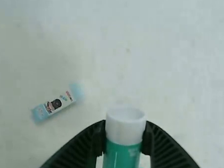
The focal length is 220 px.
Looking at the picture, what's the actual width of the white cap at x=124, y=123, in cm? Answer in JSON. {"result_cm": 2.1}
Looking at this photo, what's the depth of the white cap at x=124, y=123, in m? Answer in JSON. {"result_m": 0.114}
